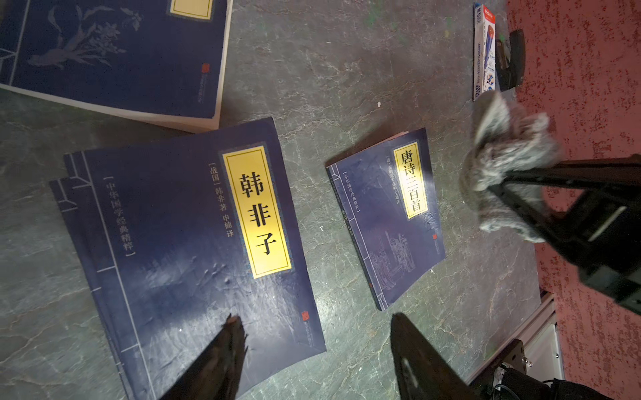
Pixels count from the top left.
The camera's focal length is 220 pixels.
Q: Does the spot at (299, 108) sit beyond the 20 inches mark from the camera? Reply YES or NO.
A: NO
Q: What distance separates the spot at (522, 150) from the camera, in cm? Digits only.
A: 16.8
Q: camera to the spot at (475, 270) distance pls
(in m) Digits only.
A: 0.406
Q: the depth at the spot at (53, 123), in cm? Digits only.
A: 15.6
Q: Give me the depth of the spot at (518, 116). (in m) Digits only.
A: 0.178
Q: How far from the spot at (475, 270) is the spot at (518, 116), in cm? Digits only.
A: 31.7
